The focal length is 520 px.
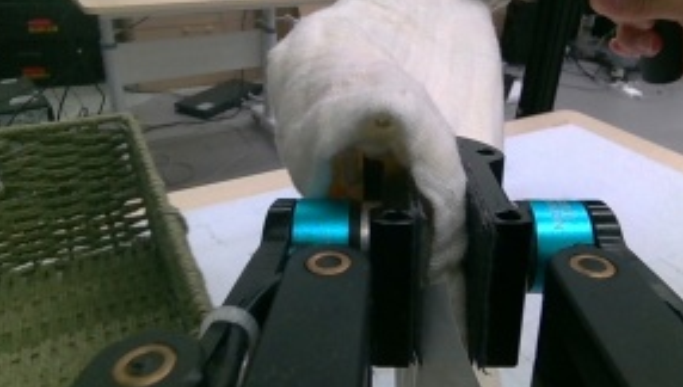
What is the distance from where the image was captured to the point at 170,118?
2.342 m

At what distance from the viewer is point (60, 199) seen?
0.392 m

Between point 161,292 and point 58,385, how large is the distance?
8.6cm

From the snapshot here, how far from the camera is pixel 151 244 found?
0.430 m

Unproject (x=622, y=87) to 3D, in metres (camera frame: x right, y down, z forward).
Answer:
(1.748, -0.660, 3.071)

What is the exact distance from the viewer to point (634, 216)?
1.689ft

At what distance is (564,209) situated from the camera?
8.4 centimetres

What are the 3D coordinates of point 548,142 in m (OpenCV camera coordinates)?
(0.275, -0.068, 0.670)

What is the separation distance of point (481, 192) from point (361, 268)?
2.9cm

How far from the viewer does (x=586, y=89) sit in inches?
117.71

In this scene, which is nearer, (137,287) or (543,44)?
(137,287)

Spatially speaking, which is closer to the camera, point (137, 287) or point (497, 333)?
point (497, 333)

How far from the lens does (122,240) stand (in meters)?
0.428

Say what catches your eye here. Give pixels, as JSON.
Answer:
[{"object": "cloth", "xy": [397, 75]}]

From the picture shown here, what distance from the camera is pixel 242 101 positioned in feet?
7.957

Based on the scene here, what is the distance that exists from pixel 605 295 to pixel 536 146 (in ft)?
2.095

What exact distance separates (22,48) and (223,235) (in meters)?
2.576

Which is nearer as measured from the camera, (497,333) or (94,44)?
(497,333)
